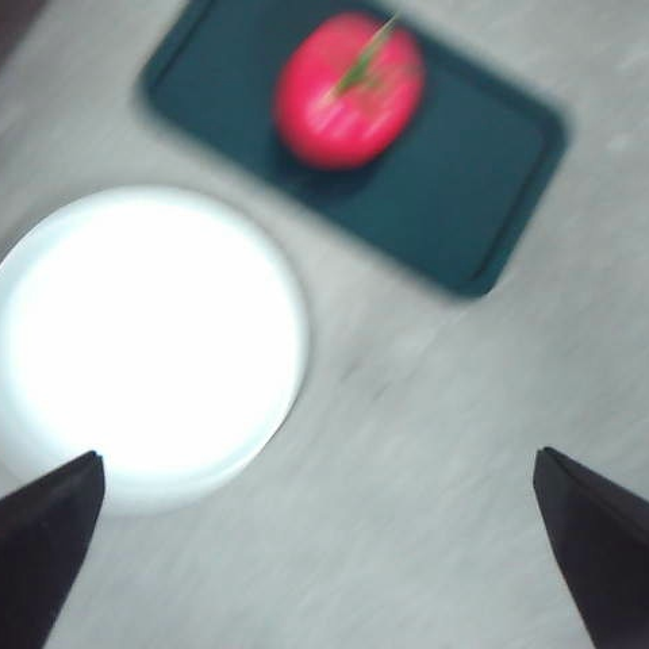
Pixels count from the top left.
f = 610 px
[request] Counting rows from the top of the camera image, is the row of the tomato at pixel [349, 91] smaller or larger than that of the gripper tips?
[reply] Smaller
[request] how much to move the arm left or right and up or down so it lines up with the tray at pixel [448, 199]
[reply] Right 8.7 cm / up 0.1 cm
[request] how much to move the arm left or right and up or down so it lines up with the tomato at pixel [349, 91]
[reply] Right 1.7 cm / up 6.9 cm
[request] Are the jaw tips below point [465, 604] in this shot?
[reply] No
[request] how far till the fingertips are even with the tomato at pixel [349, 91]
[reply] 26.1 cm
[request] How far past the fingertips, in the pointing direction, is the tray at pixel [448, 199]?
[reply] 31.1 cm
